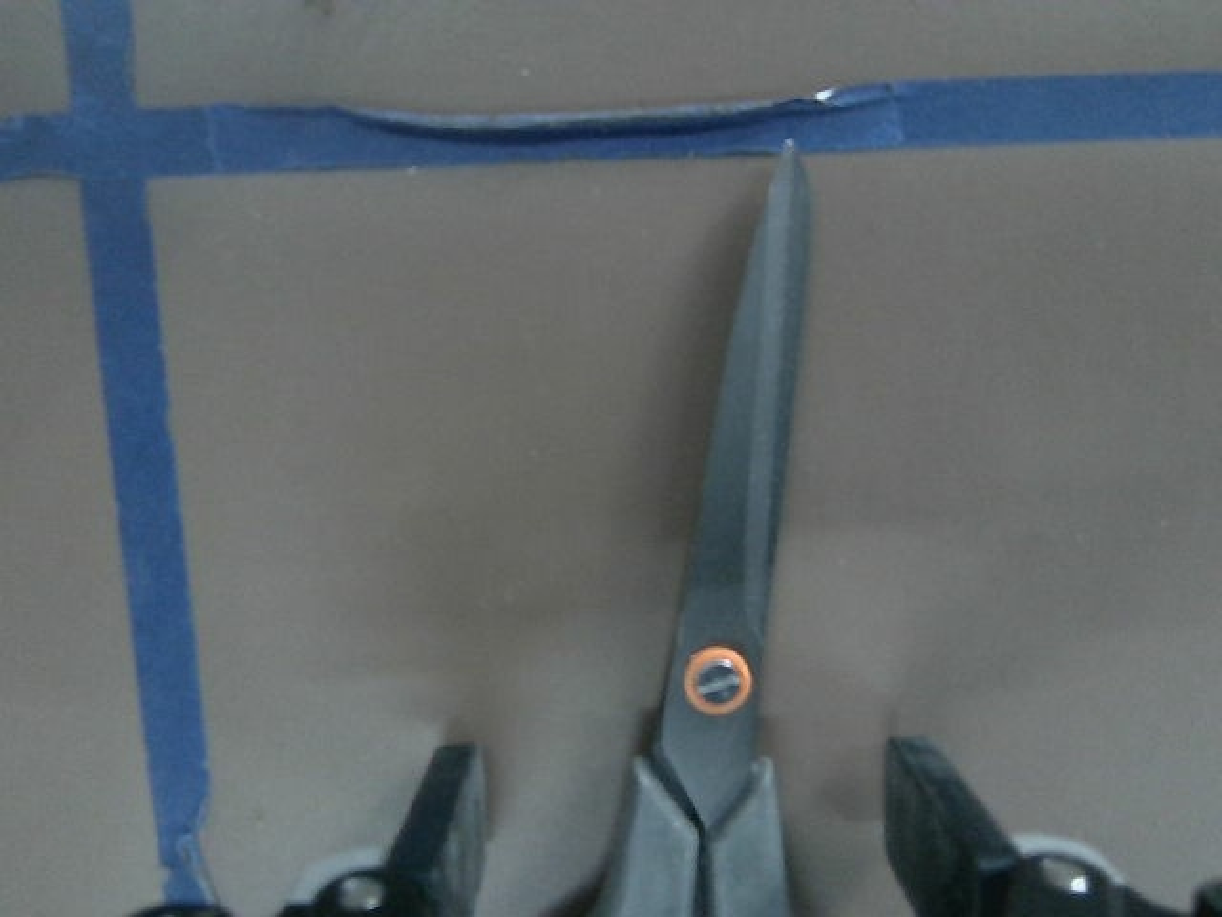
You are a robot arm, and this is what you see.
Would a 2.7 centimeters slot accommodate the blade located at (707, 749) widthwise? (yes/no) Yes.
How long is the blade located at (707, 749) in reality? Approximately 10.1 centimeters.
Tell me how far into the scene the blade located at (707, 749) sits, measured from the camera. Approximately 14.2 centimeters.
